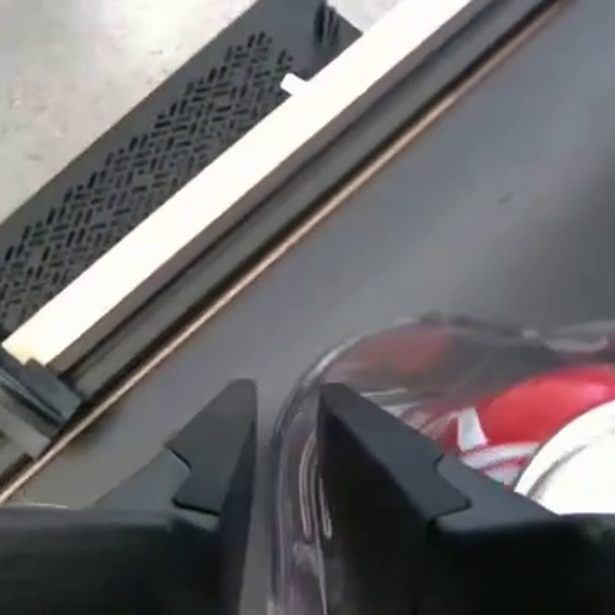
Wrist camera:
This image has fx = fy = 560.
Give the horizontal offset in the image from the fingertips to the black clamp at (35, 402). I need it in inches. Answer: Close to 3 inches left.
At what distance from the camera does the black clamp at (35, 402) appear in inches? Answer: 7 inches from the camera.
